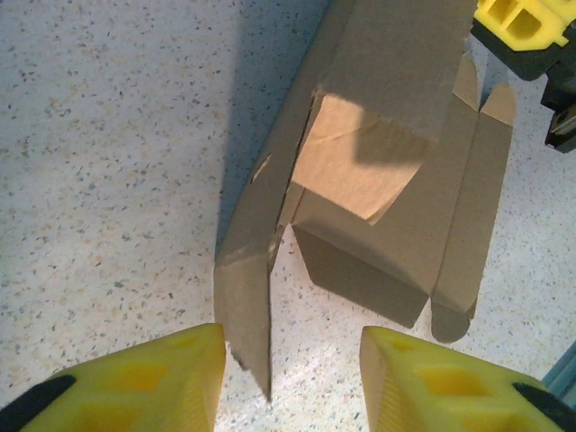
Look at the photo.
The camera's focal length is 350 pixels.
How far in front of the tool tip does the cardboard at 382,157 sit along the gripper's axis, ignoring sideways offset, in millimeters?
41
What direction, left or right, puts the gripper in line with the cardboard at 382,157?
right
